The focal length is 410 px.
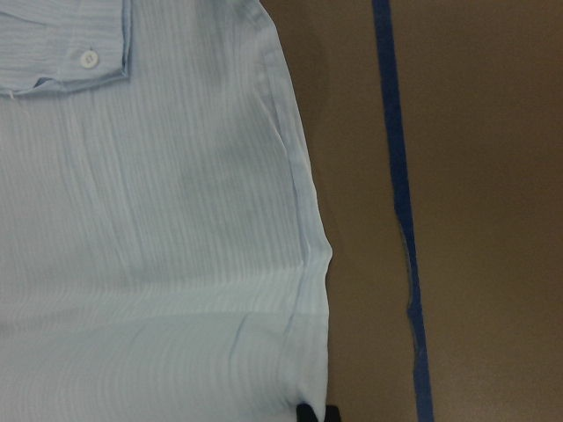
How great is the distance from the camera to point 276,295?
262mm

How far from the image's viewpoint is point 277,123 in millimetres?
253

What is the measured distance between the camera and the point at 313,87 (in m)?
0.25

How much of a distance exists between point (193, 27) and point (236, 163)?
9.0 cm

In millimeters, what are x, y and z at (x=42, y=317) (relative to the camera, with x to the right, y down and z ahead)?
(-185, 83, 313)

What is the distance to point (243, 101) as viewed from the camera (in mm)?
256

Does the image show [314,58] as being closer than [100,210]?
Yes

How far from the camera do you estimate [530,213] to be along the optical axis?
0.23m

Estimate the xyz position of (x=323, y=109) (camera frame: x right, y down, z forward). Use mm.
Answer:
(25, -61, 247)

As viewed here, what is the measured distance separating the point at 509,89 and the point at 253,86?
0.478 feet

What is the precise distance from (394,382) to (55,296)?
0.25m

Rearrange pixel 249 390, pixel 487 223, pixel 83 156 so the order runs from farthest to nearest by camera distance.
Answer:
pixel 83 156, pixel 487 223, pixel 249 390

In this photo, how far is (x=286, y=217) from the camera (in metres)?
0.26

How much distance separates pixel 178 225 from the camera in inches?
11.02

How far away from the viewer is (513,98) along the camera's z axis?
8.74 inches

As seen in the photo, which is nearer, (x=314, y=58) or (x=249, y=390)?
(x=249, y=390)

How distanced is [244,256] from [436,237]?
0.12 metres

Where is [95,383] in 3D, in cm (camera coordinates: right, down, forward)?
(-11.4, 10.6, 24.7)

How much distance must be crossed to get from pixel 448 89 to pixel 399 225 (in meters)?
0.08

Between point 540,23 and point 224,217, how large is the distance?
0.694 feet

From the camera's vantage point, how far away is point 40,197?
303 millimetres

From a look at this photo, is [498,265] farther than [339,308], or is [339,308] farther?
[339,308]

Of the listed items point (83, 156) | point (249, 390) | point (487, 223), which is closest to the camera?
point (249, 390)
